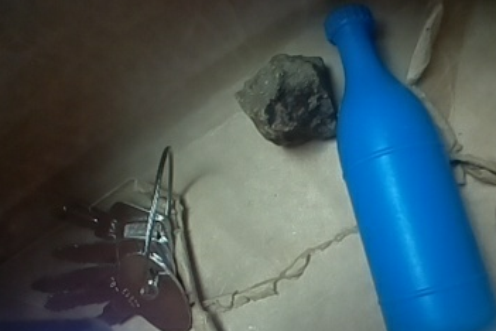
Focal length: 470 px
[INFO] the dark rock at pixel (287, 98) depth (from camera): 14.4 centimeters
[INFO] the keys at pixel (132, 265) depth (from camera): 17.1 centimeters
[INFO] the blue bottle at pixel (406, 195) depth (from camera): 13.3 centimeters
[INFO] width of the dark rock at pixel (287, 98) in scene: 3.0 centimeters
